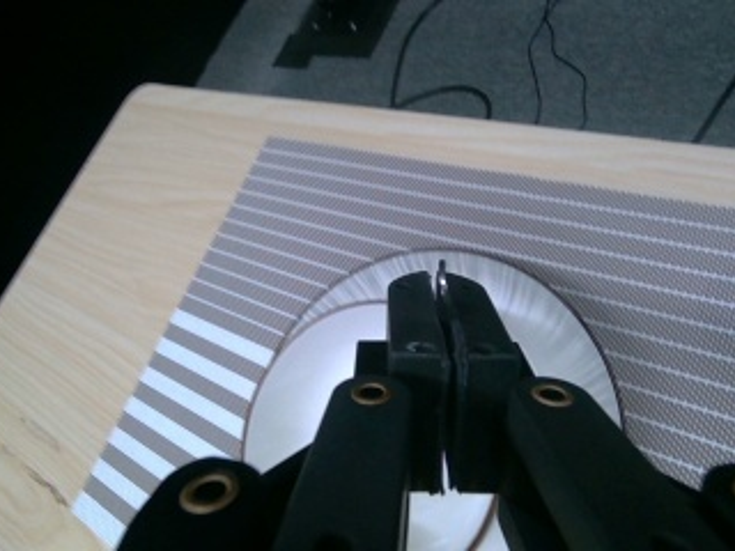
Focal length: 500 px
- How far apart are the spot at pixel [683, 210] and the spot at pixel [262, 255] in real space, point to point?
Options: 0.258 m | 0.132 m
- 0.258 m
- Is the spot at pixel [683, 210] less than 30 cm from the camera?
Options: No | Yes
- Yes
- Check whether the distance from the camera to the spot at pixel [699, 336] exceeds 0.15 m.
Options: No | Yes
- Yes
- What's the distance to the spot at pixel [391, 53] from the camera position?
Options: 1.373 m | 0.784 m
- 1.373 m
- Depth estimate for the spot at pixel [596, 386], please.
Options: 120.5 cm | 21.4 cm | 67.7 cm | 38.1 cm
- 21.4 cm
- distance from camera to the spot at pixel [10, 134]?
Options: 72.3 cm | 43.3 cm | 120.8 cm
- 72.3 cm
